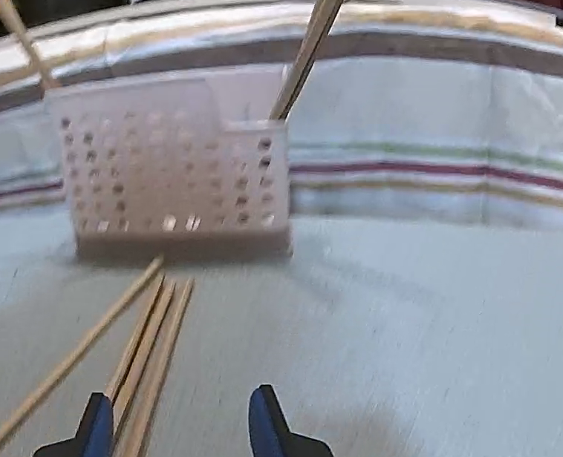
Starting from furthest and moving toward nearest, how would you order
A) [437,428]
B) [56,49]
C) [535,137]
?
[56,49]
[535,137]
[437,428]

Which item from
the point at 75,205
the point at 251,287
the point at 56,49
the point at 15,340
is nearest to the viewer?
the point at 15,340

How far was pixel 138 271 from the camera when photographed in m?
0.330

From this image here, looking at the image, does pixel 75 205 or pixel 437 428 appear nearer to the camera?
pixel 437 428

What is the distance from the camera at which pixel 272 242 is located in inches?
13.82

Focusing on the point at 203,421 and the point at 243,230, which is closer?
the point at 203,421

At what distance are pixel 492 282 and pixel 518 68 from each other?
11.12 inches

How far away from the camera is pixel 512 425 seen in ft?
0.594

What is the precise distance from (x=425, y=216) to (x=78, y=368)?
419 mm

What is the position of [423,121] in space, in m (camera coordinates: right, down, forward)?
(0.162, -0.121, 0.485)

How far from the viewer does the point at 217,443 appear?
0.578 ft

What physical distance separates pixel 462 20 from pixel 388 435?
0.446 metres

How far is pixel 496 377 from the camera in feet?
0.699

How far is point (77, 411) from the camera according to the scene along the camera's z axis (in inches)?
7.41

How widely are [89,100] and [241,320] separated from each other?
0.193 metres

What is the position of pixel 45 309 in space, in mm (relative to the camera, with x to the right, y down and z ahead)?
(-160, 54, 277)

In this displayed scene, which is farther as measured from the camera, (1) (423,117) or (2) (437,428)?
(1) (423,117)

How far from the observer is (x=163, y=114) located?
0.307 metres

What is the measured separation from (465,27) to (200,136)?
33.8 cm

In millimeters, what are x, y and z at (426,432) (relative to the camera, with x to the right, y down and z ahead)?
(69, 86, 181)

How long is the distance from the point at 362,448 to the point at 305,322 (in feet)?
0.332

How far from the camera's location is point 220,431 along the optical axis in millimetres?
183

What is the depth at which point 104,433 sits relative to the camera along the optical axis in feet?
0.307
